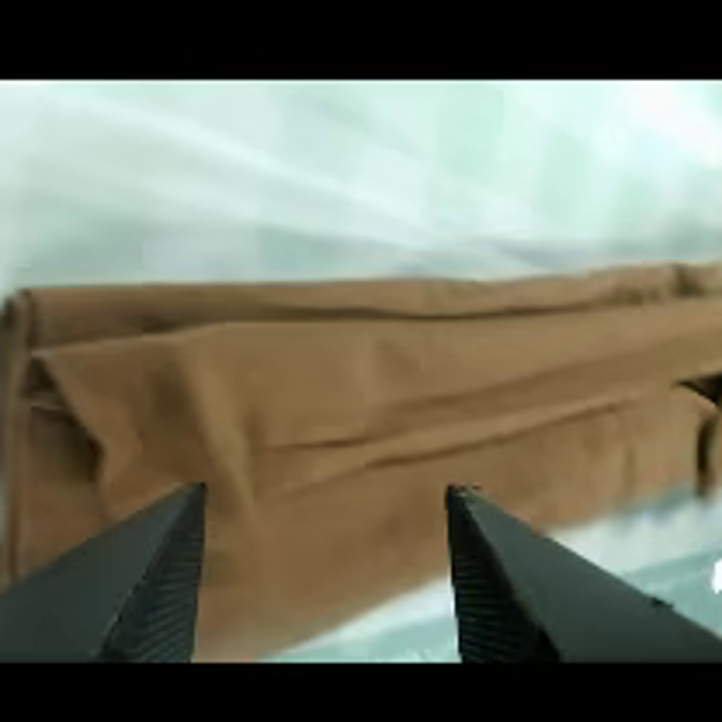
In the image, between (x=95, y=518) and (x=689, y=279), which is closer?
(x=95, y=518)

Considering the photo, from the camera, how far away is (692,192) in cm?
50.6

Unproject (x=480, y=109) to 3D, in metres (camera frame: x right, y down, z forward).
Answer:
(0.048, -0.101, 0.339)

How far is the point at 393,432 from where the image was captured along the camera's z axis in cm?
33.1

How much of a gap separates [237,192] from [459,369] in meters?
0.14

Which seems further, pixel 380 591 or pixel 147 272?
pixel 380 591

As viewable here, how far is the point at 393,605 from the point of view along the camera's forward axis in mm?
356

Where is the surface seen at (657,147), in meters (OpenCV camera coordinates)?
(0.162, -0.116, 0.462)

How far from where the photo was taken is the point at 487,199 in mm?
355

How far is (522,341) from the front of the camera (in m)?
0.39

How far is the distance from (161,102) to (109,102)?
0.054 feet

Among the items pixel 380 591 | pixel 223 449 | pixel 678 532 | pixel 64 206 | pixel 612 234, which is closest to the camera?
pixel 64 206

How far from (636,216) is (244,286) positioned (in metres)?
0.27

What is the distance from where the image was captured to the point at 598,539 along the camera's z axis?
49.2cm

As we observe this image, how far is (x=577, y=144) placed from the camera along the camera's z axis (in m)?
0.40

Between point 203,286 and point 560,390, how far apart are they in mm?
227

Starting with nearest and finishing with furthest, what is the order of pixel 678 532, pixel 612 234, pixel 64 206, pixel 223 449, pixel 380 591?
1. pixel 64 206
2. pixel 223 449
3. pixel 380 591
4. pixel 612 234
5. pixel 678 532

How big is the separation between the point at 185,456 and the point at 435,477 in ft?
0.44

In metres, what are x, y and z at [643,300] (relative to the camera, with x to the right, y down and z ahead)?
(0.159, -0.034, 0.476)

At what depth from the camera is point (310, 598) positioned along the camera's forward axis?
12.19 inches

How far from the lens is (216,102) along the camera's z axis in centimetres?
24.8

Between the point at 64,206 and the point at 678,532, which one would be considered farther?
the point at 678,532

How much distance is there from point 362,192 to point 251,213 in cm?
5.1
